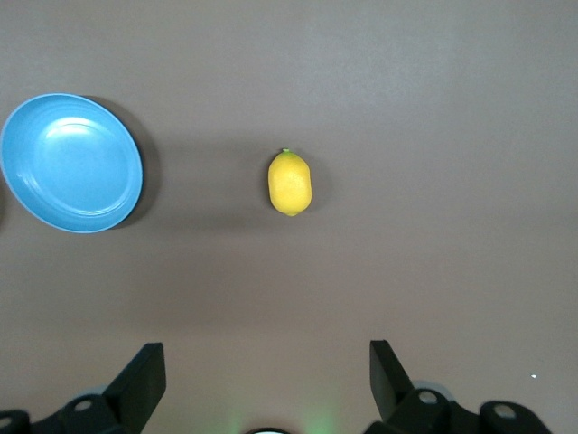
Question: Is the gap between the camera and the lemon at pixel (289, 183) smaller than 22 centimeters? Write 1 for yes and 0 for no.
Answer: 0

Question: the depth at the spot at (85, 174) in centimetres?
Answer: Roughly 51.1 centimeters.

Question: Give me the depth of the spot at (493, 201). Give it in centimetres.
Answer: I'd say 52.4 centimeters.

Question: Compute the norm of the vector from the lemon at pixel (289, 183) to the spot at (446, 80). Give it in centimetres.
Answer: Looks like 25.7 centimeters.

Question: Report the depth value at the spot at (348, 169). Give it in centimetres.
Answer: The depth is 51.2 centimeters.

